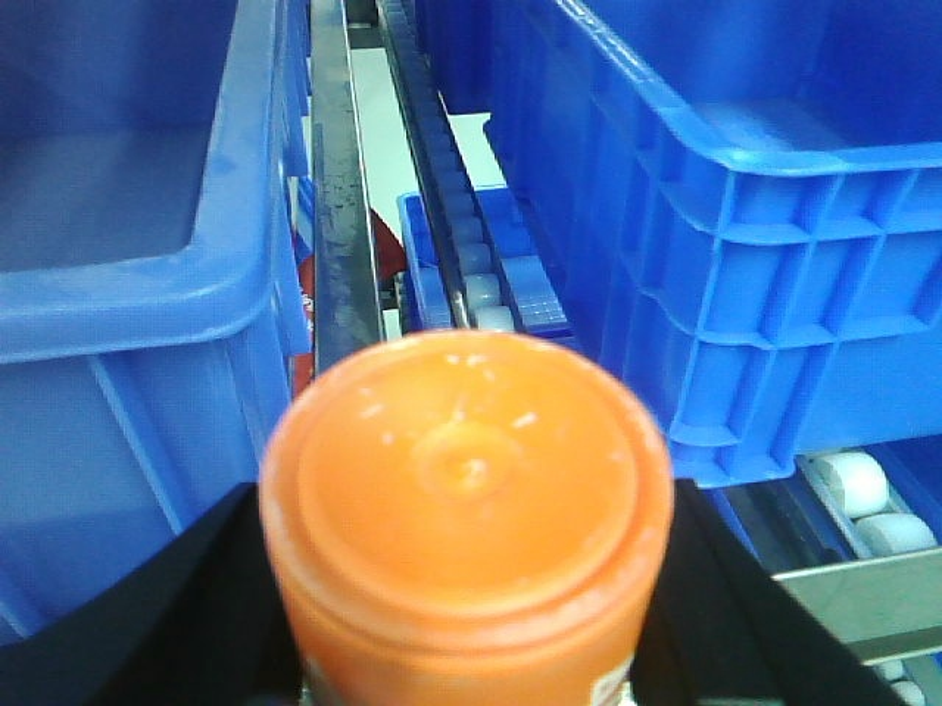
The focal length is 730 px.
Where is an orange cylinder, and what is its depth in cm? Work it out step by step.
Location: (468, 500)
Endpoints: (262, 518), (668, 518)
Span in the image = 668 − 262 = 406 px
Actual span ≈ 4.6 cm
Distance = focal length × actual span / span in the image = 730 × 4.6 / 406 = 8.3 cm
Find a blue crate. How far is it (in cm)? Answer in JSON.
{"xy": [152, 316], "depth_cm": 17.2}
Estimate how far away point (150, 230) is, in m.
0.507
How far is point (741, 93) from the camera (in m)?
0.680
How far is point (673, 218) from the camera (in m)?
0.289
